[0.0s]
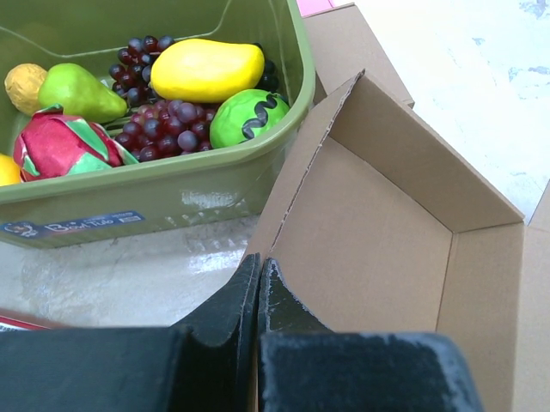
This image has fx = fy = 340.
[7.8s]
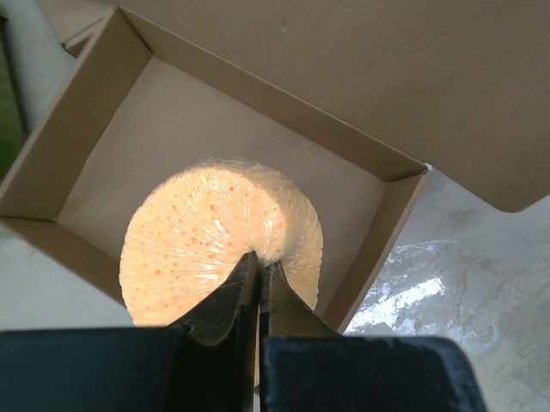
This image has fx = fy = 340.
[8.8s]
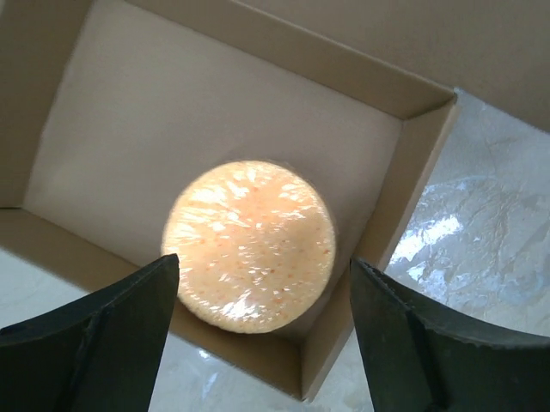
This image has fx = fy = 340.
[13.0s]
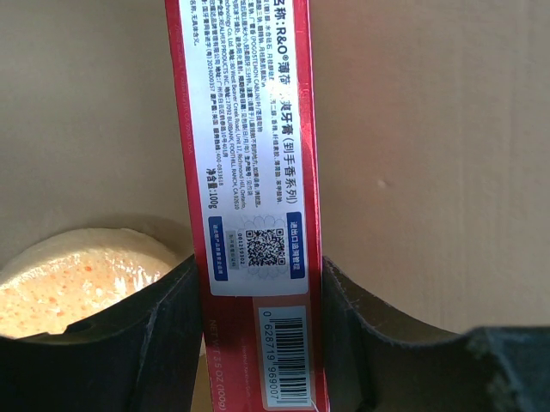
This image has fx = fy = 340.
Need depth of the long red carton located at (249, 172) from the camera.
4.4 inches or so.
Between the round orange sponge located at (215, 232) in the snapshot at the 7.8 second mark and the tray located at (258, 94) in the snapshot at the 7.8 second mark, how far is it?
About 6.2 inches.
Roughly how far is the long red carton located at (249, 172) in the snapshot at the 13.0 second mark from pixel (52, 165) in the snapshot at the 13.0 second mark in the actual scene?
5.0 inches or so.
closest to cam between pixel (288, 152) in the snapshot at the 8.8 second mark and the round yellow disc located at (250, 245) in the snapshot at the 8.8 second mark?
The round yellow disc located at (250, 245) in the snapshot at the 8.8 second mark is nearer the lens.
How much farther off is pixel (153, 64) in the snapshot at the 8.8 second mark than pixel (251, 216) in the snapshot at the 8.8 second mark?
Approximately 1.9 inches.
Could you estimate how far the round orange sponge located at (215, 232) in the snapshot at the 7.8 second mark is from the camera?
Around 5.6 inches.
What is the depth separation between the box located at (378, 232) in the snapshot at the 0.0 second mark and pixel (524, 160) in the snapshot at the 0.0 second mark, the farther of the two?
5.7 inches more distance.
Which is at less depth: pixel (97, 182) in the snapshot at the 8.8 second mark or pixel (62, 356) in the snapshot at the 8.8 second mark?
The closer one is pixel (62, 356) in the snapshot at the 8.8 second mark.
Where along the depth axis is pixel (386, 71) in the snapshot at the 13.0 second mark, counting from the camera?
It's roughly 6.2 inches from the lens.
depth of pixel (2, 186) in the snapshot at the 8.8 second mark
That's 9.5 inches.
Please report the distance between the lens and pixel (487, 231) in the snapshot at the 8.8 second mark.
That's 9.0 inches.
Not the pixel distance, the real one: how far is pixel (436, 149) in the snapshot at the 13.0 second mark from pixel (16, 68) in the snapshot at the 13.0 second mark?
Just about 8.3 inches.
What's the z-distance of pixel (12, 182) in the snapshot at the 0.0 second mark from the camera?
About 13.1 inches from the camera.
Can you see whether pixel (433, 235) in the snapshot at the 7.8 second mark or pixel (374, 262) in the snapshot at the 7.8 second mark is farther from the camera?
Pixel (433, 235) in the snapshot at the 7.8 second mark, it's more distant.
